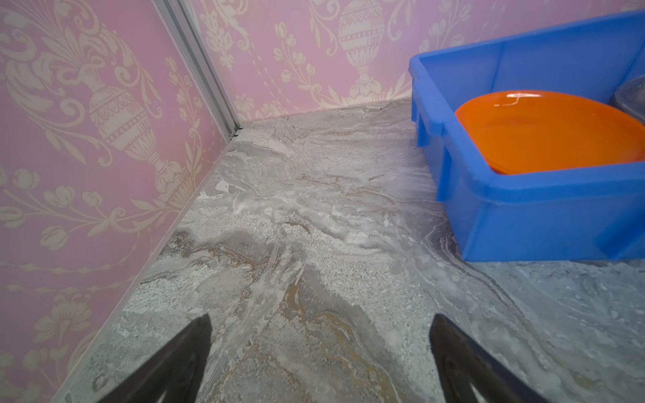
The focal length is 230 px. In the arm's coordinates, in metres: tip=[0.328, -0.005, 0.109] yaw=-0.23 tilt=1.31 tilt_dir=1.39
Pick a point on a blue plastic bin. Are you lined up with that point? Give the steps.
Blue plastic bin: pixel (569, 214)
Going straight down, the gripper lands at: (344, 381)
Error right in the picture ≈ 0.152 m
Error up in the picture ≈ 0.059 m
Picture right, in the arm's axes = (cos(yaw), sin(yaw)) = (cos(-0.23), sin(-0.23)) = (0.974, -0.228)
Picture up, in the arm's axes = (-sin(yaw), cos(yaw)) = (0.228, 0.974)
Move = error right * picture right + error up * picture up = 0.152 * (0.974, -0.228) + 0.059 * (0.228, 0.974) = (0.161, 0.023) m
Target = tip + move = (0.328, -0.005) + (0.161, 0.023) = (0.489, 0.018) m
Distance to move = sqrt(0.161^2 + 0.023^2) = 0.163 m
Lined up (within 0.02 m)? 0.163 >= 0.02, so no
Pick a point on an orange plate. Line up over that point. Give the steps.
Orange plate: pixel (531, 130)
Going straight down, the gripper lands at: (344, 381)
Error right in the picture ≈ 0.220 m
Error up in the picture ≈ 0.184 m
Picture right, in the arm's axes = (cos(yaw), sin(yaw)) = (cos(-0.23), sin(-0.23)) = (0.974, -0.228)
Picture up, in the arm's axes = (-sin(yaw), cos(yaw)) = (0.228, 0.974)
Move = error right * picture right + error up * picture up = 0.220 * (0.974, -0.228) + 0.184 * (0.228, 0.974) = (0.256, 0.129) m
Target = tip + move = (0.328, -0.005) + (0.256, 0.129) = (0.584, 0.124) m
Distance to move = sqrt(0.256^2 + 0.129^2) = 0.287 m
Lined up already (within 0.02 m)? 0.287 >= 0.02, so no
